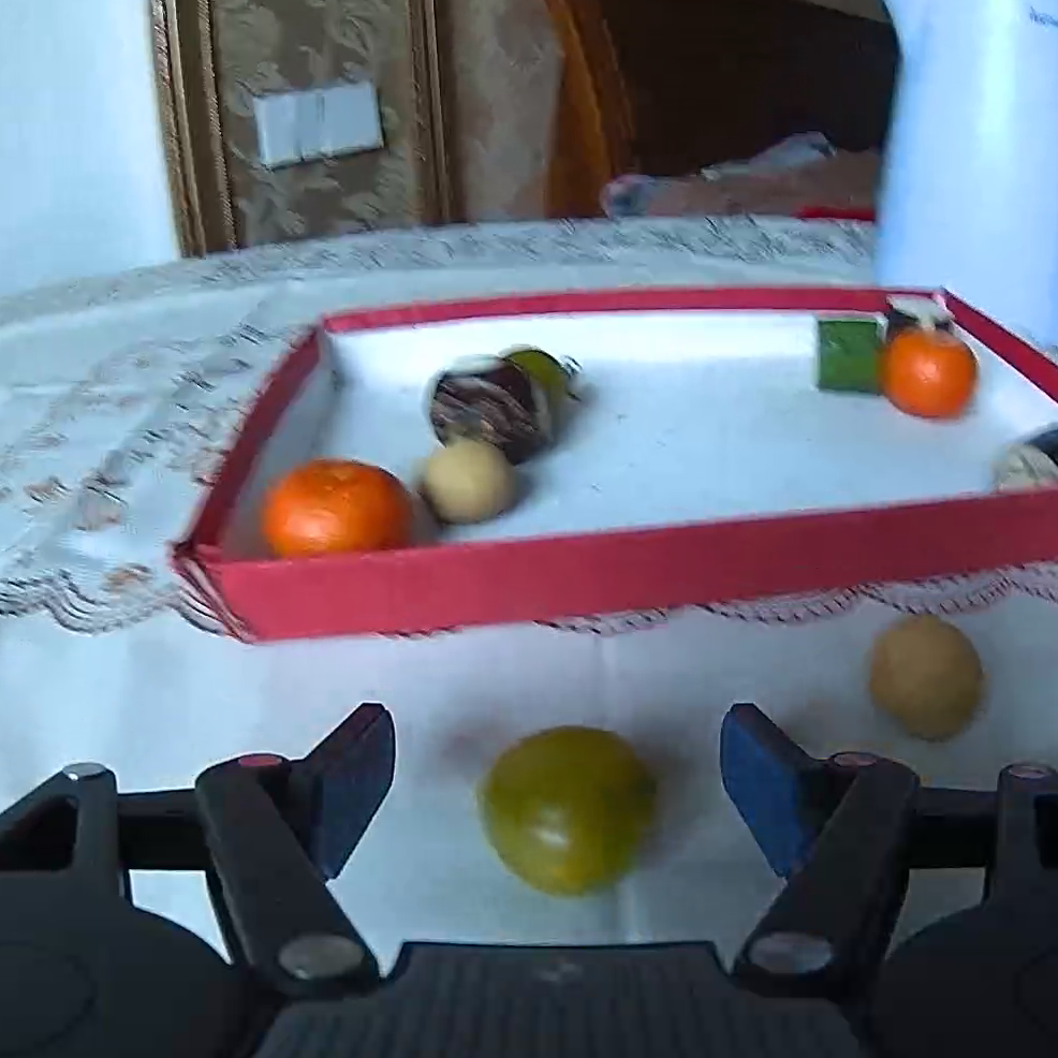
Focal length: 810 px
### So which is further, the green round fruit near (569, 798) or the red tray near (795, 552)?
The red tray is more distant.

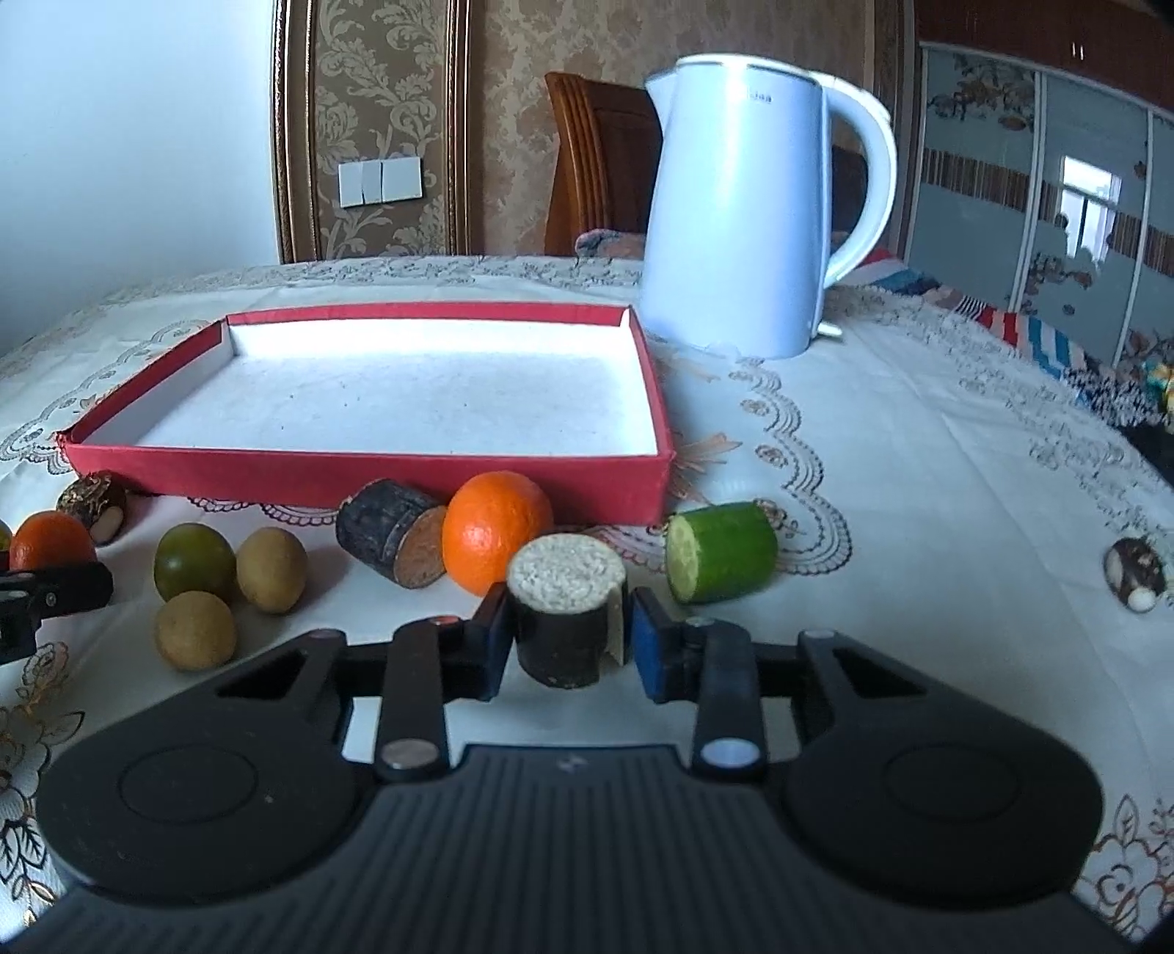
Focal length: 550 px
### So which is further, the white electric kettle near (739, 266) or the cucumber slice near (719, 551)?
The white electric kettle is more distant.

